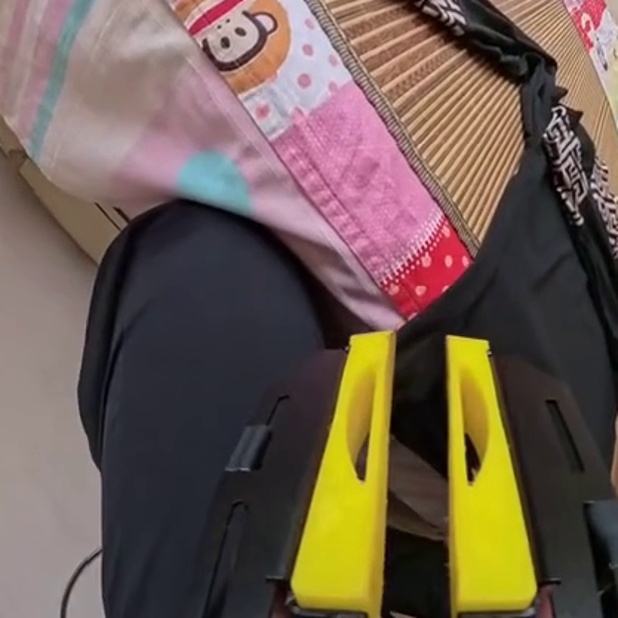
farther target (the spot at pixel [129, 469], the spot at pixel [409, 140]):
The spot at pixel [409, 140].
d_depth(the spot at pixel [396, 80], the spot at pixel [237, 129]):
4.1 centimetres.
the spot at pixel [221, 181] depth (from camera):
27.8 centimetres.
